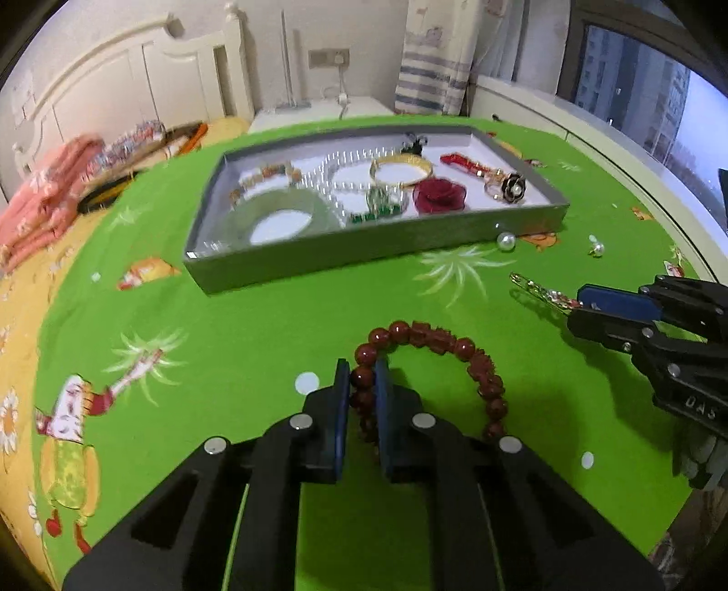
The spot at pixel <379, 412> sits 0.092 m from the camera.
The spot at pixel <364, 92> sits 1.023 m from the camera.
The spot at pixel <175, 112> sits 0.819 m from the camera.
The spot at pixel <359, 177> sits 0.244 m from the camera.
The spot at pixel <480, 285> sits 0.169 m from the camera.
